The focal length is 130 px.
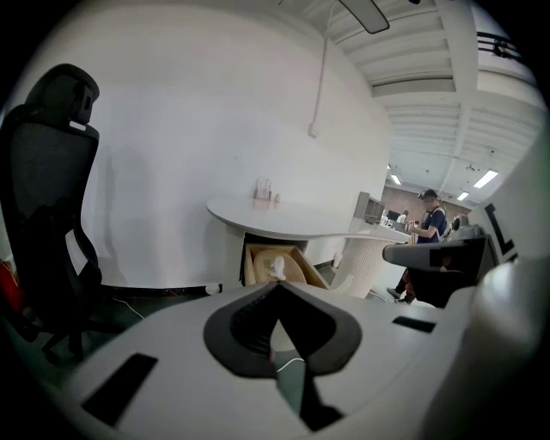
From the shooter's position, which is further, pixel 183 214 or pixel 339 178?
pixel 339 178

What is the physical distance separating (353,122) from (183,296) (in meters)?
2.119

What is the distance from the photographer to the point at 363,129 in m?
1.104

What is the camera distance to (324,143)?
91.2 cm

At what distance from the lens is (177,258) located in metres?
0.662

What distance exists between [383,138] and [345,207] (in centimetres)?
138.8

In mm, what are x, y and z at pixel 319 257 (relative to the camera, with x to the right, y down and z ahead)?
(480, 411, 1357)

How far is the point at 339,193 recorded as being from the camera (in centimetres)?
118.2

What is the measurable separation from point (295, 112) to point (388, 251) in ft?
3.176

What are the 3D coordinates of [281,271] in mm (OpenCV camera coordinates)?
(18, 160, 383)

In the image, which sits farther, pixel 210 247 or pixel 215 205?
pixel 210 247

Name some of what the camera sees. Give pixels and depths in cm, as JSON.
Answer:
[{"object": "drawer", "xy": [275, 265], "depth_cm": 39.0}]

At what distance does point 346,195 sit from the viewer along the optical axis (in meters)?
1.258

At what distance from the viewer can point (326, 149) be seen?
36.89 inches

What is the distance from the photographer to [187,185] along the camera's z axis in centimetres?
58.6

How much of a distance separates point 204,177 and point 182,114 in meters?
0.350

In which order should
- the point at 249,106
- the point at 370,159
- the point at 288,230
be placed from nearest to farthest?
1. the point at 288,230
2. the point at 249,106
3. the point at 370,159

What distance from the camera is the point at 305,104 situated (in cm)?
72.9
